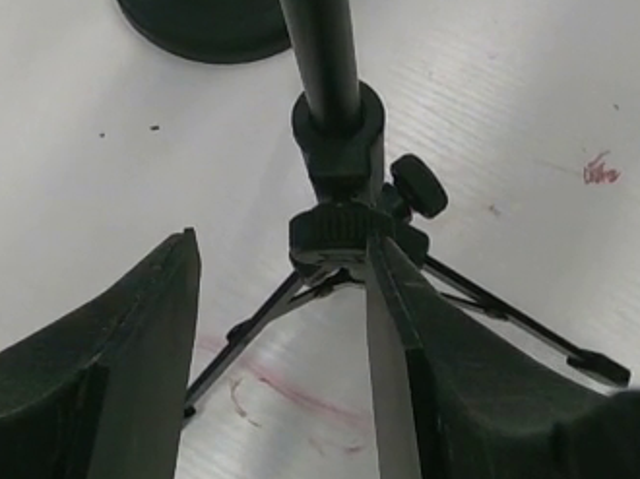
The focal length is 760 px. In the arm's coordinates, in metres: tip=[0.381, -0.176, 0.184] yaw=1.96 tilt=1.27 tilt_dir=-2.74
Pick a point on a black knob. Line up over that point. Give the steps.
Black knob: at (414, 177)
Spot straight below the gripper: (315, 370)
Error right in the image ≈ 0.033 m
Error up in the image ≈ 0.041 m
Image right, in the arm's axes = (cos(yaw), sin(yaw)) = (cos(1.96), sin(1.96)) = (-0.379, 0.925)
Image up, in the arm's axes = (-sin(yaw), cos(yaw)) = (-0.925, -0.379)
Move = error right × image right + error up × image up = 0.033 × (-0.379, 0.925) + 0.041 × (-0.925, -0.379) = (-0.050, 0.015) m
New position = tip + move = (0.381, -0.176) + (-0.050, 0.015) = (0.331, -0.161) m
Length of the move = √((-0.050)² + 0.015²) = 0.052 m
Lined up already (within 0.02 m)? 0.052 ≥ 0.02, so no
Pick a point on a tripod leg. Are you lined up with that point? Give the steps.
Tripod leg: at (483, 299)
Spot straight below the gripper: (315, 370)
Error right in the image ≈ 0.068 m
Error up in the image ≈ 0.027 m
Image right, in the arm's axes = (cos(yaw), sin(yaw)) = (cos(1.96), sin(1.96)) = (-0.379, 0.925)
Image up, in the arm's axes = (-sin(yaw), cos(yaw)) = (-0.925, -0.379)
Move = error right × image right + error up × image up = 0.068 × (-0.379, 0.925) + 0.027 × (-0.925, -0.379) = (-0.051, 0.053) m
New position = tip + move = (0.381, -0.176) + (-0.051, 0.053) = (0.330, -0.123) m
Length of the move = √((-0.051)² + 0.053²) = 0.074 m
Lined up (within 0.02 m)? 0.074 ≥ 0.02, so no
